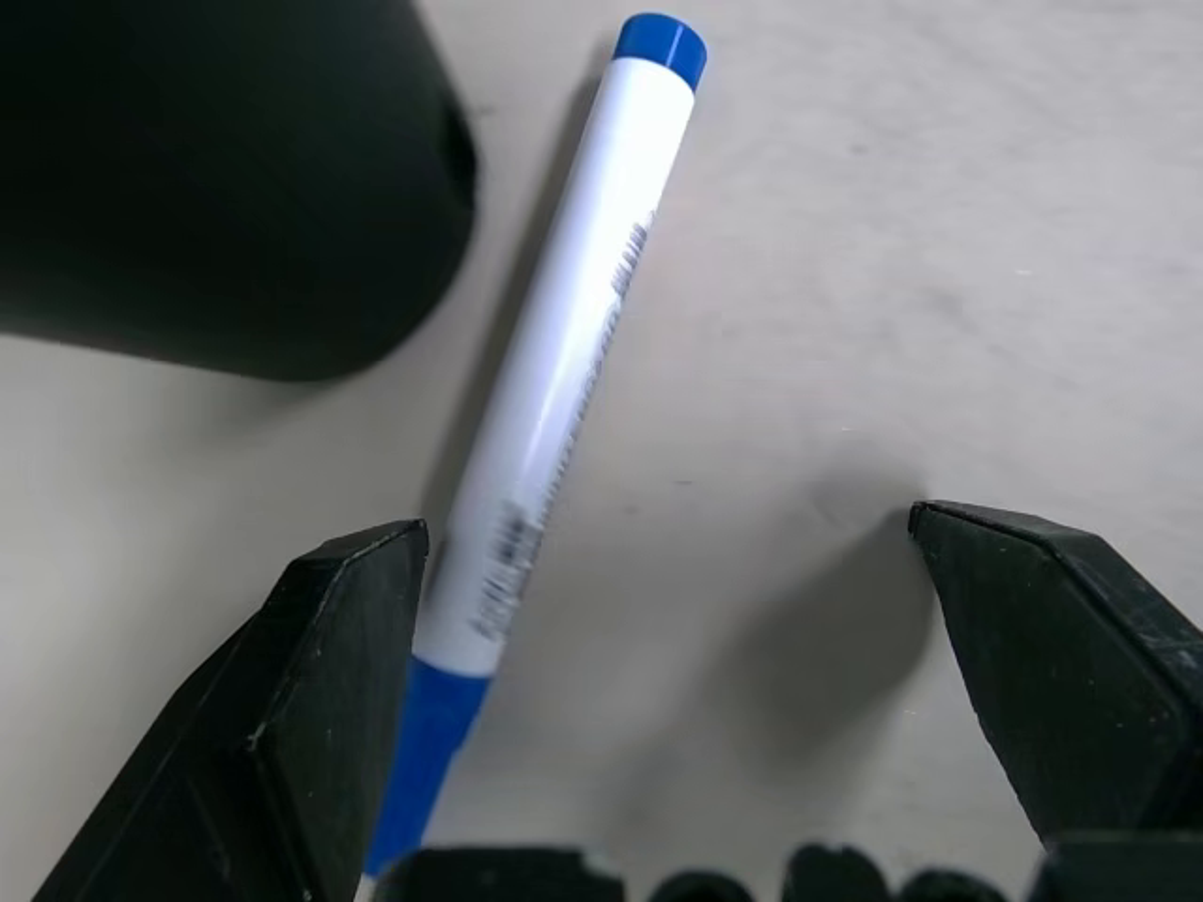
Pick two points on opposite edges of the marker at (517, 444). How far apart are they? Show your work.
Real size ≈ 1.4 cm
Edges: (477, 430), (566, 461)
Size in the image = √((566 − 477)² + (461 − 430)²) = 94 px
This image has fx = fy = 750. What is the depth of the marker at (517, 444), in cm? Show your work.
Distance = focal length × real size ÷ size in the image = 750 × 1.4 ÷ 94 = 11.2 cm
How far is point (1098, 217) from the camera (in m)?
0.10
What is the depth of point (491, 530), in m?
0.10
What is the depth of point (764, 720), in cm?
10.5
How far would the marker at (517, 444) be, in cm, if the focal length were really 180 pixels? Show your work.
Distance = focal length × real size ÷ size in the image = 180 × 1.4 ÷ 94 = 2.7 cm
